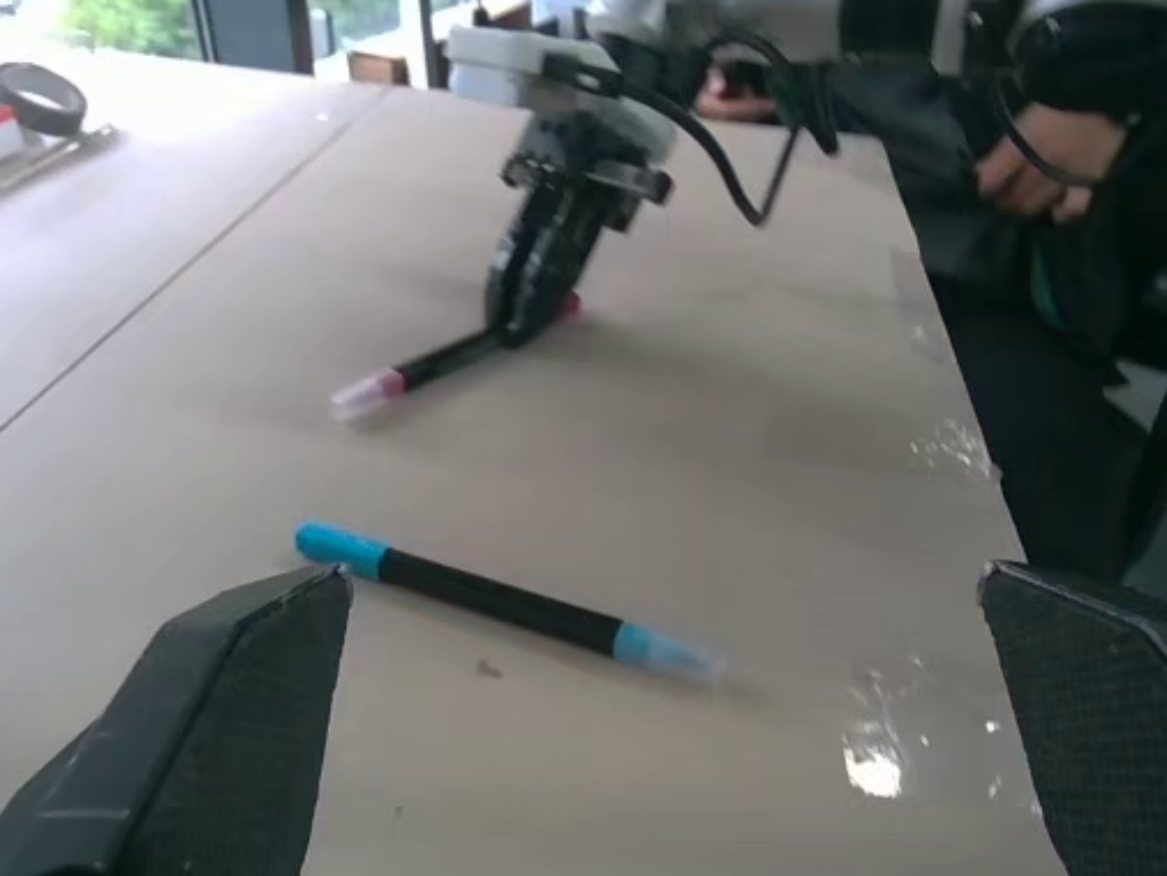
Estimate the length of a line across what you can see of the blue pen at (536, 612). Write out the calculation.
Actual size ≈ 13.8 cm
Endpoints: (297, 537), (720, 671)
Size in pixels = sqrt((720 - 297)^2 + (671 - 537)^2) = 444 px
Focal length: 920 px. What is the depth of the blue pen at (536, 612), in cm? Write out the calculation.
Distance = focal length * actual size / size in pixels = 920 * 13.8 / 444 = 28.6 cm
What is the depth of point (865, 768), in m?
0.24
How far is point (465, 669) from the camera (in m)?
0.26
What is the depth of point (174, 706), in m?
0.07
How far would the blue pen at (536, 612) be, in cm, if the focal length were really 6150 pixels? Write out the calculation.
Distance = focal length * actual size / size in pixels = 6150 * 13.8 / 444 = 191.1 cm
